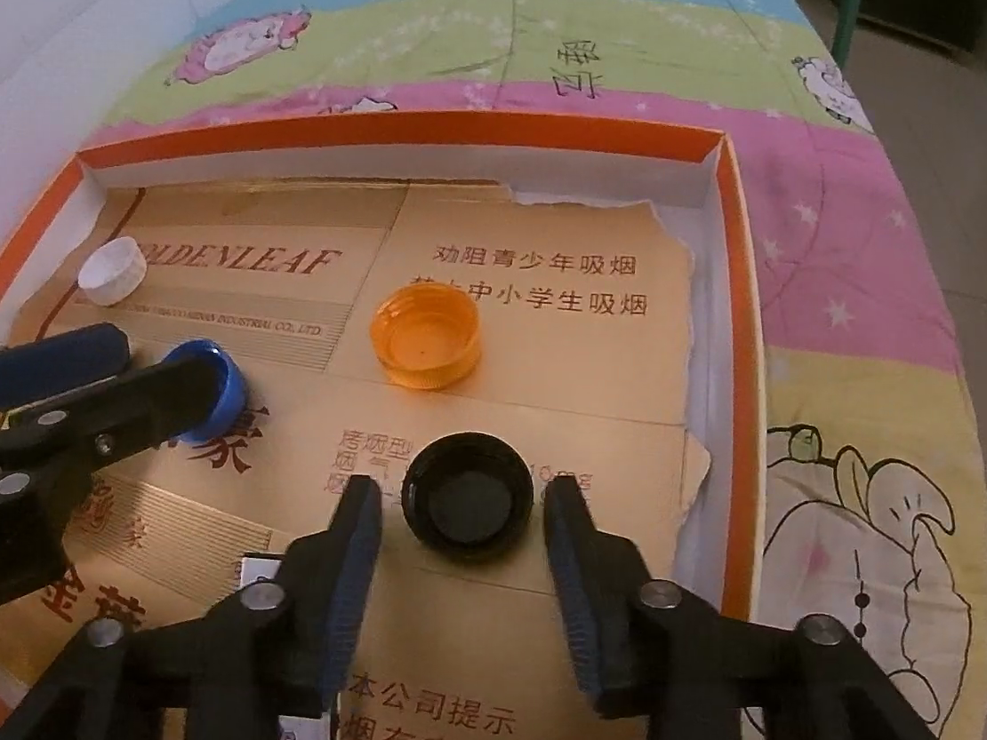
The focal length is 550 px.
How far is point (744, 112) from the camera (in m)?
0.208
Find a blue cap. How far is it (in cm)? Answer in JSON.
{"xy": [232, 400], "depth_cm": 14.6}
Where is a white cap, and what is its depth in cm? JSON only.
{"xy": [113, 272], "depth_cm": 18.8}
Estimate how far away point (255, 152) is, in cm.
20.4
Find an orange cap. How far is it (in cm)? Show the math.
Position in the image: (424, 331)
Opposite edges: (371, 339), (479, 333)
Span in pixels = sqrt((479 - 371)**2 + (339 - 333)**2) = 108 px
Physical span ~ 3.0 cm
Distance from the camera = focal length * physical span / span in pixels = 550 * 3.0 / 108 = 15.3 cm
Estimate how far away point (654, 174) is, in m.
0.167
